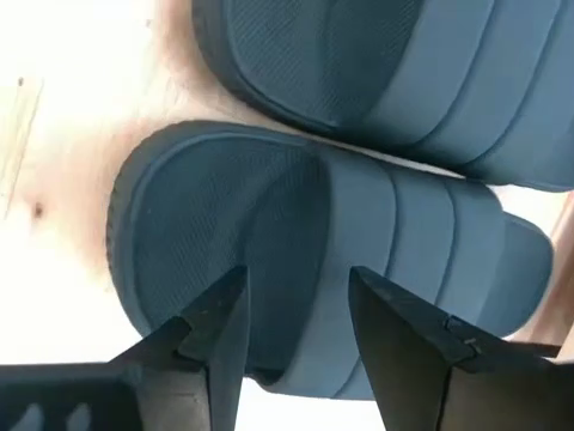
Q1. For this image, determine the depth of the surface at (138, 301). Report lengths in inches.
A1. Looks like 4.2 inches.

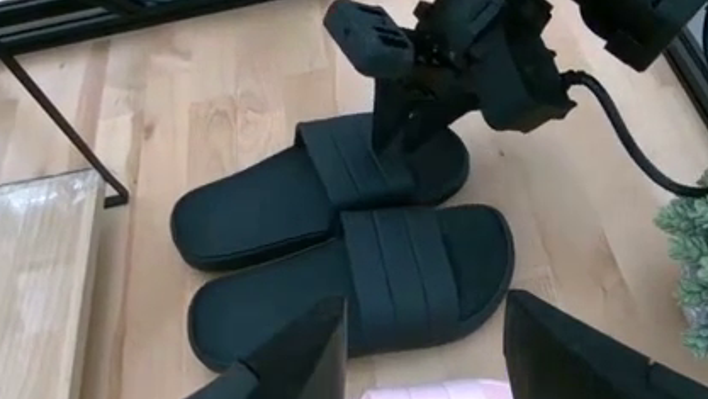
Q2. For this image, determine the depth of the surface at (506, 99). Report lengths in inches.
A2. Looks like 12.5 inches.

